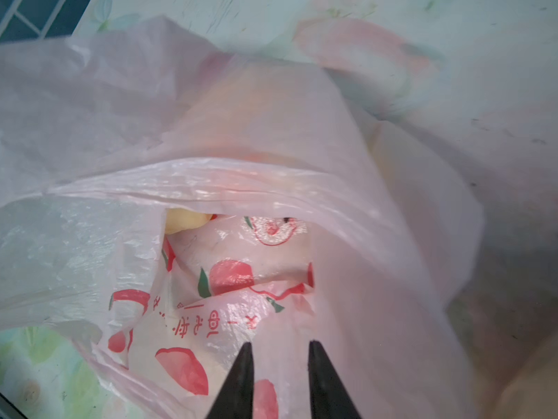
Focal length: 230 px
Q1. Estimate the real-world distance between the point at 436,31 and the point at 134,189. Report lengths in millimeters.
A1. Approximately 351 mm.

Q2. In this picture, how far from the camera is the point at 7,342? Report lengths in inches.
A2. The camera is 11.5 in from the point at 7,342.

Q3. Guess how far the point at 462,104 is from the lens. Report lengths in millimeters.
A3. I'd estimate 252 mm.

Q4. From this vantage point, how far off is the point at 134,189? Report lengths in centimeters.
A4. Depth: 10.4 cm.

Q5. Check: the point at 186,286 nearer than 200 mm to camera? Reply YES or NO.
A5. NO

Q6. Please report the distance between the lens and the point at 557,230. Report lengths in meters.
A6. About 0.208 m.

